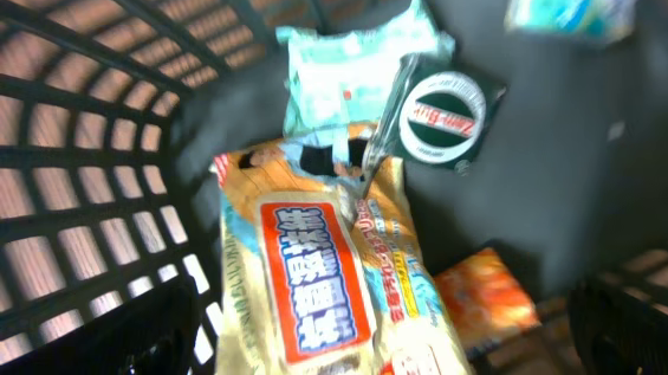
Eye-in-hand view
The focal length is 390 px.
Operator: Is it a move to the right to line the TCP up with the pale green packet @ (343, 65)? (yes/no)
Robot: No
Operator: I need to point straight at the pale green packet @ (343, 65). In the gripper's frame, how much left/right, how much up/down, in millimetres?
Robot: Left by 23 millimetres; up by 22 millimetres
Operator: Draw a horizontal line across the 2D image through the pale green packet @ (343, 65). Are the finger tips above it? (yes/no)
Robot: No
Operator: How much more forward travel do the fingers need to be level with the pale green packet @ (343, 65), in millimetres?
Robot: ~165 millimetres
